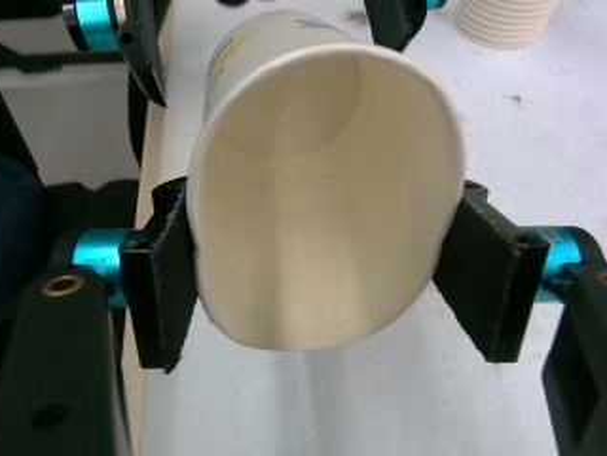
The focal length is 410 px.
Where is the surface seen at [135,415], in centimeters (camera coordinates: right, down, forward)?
(-7.6, 8.4, 18.2)

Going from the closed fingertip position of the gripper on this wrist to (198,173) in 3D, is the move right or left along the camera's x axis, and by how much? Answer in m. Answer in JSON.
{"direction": "left", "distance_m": 0.022}

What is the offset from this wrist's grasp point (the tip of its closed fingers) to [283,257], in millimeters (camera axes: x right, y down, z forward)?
(-9, 2, 1)

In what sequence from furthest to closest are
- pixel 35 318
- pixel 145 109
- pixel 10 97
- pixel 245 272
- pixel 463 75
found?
pixel 10 97 → pixel 145 109 → pixel 463 75 → pixel 245 272 → pixel 35 318

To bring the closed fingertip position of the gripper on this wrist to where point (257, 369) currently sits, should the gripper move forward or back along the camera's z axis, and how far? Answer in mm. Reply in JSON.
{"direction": "forward", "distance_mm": 82}

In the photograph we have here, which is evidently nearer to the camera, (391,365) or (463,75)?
(391,365)

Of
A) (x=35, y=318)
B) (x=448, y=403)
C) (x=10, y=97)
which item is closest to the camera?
(x=35, y=318)

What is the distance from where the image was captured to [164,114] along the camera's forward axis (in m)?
0.297

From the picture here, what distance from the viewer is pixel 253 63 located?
7.2 centimetres

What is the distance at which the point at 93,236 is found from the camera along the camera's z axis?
0.076 meters

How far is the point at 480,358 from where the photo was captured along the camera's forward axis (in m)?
0.199

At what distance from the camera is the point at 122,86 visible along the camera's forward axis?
1.324 metres

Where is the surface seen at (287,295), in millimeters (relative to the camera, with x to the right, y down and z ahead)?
(-4, 17, 105)

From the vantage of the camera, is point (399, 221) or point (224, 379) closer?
point (399, 221)

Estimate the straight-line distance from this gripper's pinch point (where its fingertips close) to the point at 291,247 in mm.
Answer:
8

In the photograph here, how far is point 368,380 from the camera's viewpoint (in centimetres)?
19.2

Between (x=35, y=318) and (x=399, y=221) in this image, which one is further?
(x=399, y=221)

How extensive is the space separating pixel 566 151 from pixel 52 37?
1690 mm

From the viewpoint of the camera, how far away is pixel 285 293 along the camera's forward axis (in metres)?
0.105

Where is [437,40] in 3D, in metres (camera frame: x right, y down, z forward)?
(0.112, -0.157, 0.351)

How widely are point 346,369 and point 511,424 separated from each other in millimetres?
74

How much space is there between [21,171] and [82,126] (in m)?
1.011

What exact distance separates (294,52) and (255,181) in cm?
7.1

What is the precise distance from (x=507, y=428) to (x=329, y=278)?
0.428 ft

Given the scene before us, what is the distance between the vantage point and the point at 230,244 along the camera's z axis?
0.103 metres

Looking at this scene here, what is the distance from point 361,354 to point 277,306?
11.1cm

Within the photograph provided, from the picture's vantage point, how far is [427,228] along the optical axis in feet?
0.322
